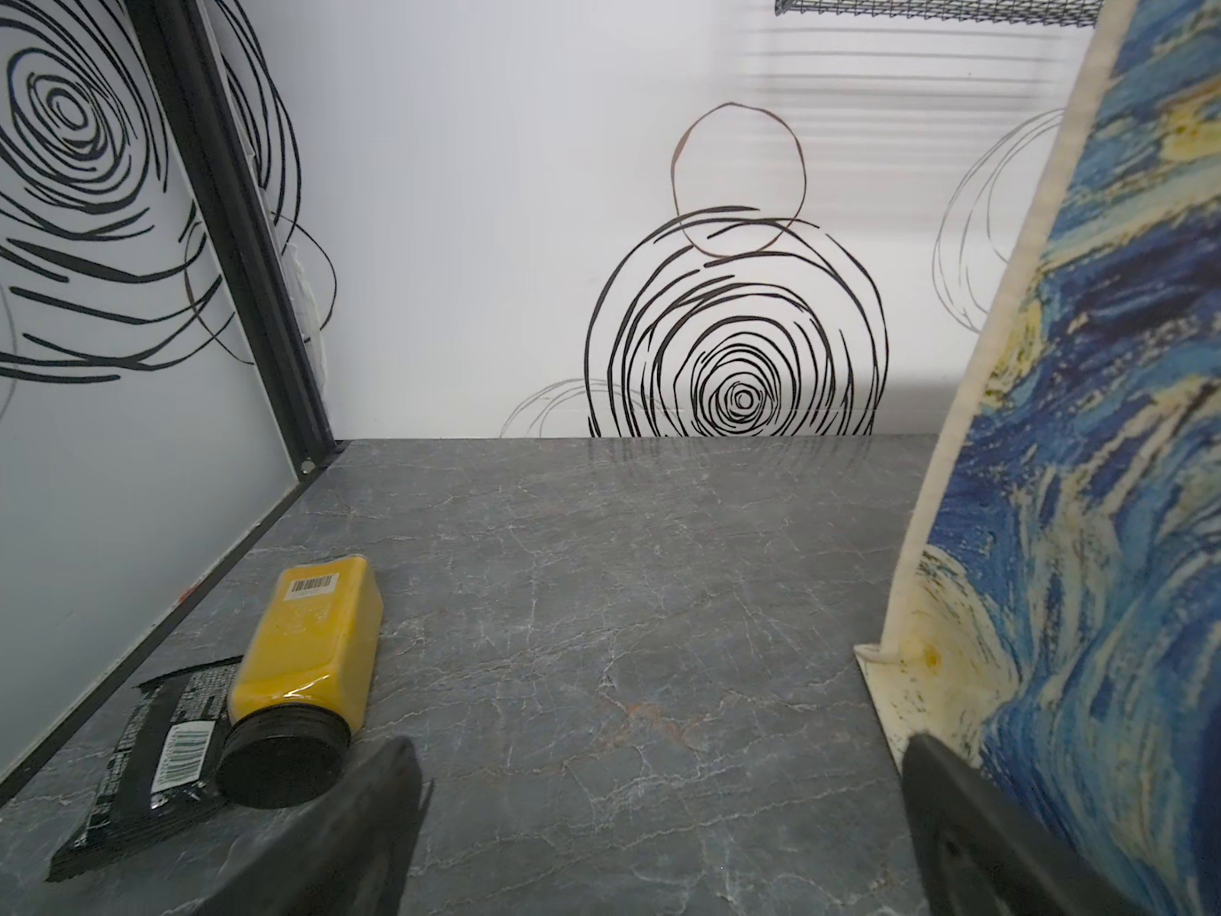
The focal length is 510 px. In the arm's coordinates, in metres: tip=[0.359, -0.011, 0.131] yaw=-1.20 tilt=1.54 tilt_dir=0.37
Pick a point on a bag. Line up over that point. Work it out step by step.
Bag: at (1200, 475)
Going straight down, the gripper lands: below the image
Error right in the image ≈ 0.125 m
Error up in the image ≈ 0.044 m
Image right, in the arm's axes = (cos(yaw), sin(yaw)) = (cos(-1.20), sin(-1.20)) = (0.362, -0.932)
Image up, in the arm's axes = (-sin(yaw), cos(yaw)) = (0.932, 0.362)
Move = error right * image right + error up * image up = 0.125 * (0.362, -0.932) + 0.044 * (0.932, 0.362) = (0.086, -0.101) m
Goal = tip + move = (0.359, -0.011) + (0.086, -0.101) = (0.445, -0.112) m
Length of the move = sqrt(0.086^2 + (-0.101)^2) = 0.133 m
Lined up before the move (within 0.02 m)? 0.133 >= 0.02, so no
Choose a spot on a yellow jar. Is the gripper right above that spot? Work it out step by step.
Yellow jar: at (311, 635)
Going straight down, the gripper lands: below the image
Error right in the image ≈ -0.156 m
Error up in the image ≈ 0.111 m
Image right, in the arm's axes = (cos(yaw), sin(yaw)) = (cos(-1.20), sin(-1.20)) = (0.362, -0.932)
Image up, in the arm's axes = (-sin(yaw), cos(yaw)) = (0.932, 0.362)
Move = error right * image right + error up * image up = -0.156 * (0.362, -0.932) + 0.111 * (0.932, 0.362) = (0.047, 0.186) m
Goal = tip + move = (0.359, -0.011) + (0.047, 0.186) = (0.406, 0.175) m
Length of the move = sqrt(0.047^2 + 0.186^2) = 0.192 m
Lined up (within 0.02 m)? 0.192 >= 0.02, so no
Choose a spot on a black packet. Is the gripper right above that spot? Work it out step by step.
Black packet: at (155, 761)
Going straight down, the gripper lands: below the image
Error right in the image ≈ -0.203 m
Error up in the image ≈ 0.069 m
Image right, in the arm's axes = (cos(yaw), sin(yaw)) = (cos(-1.20), sin(-1.20)) = (0.362, -0.932)
Image up, in the arm's axes = (-sin(yaw), cos(yaw)) = (0.932, 0.362)
Move = error right * image right + error up * image up = -0.203 * (0.362, -0.932) + 0.069 * (0.932, 0.362) = (-0.009, 0.214) m
Goal = tip + move = (0.359, -0.011) + (-0.009, 0.214) = (0.350, 0.203) m
Length of the move = sqrt((-0.009)^2 + 0.214^2) = 0.214 m
Lined up (within 0.02 m)? 0.214 >= 0.02, so no
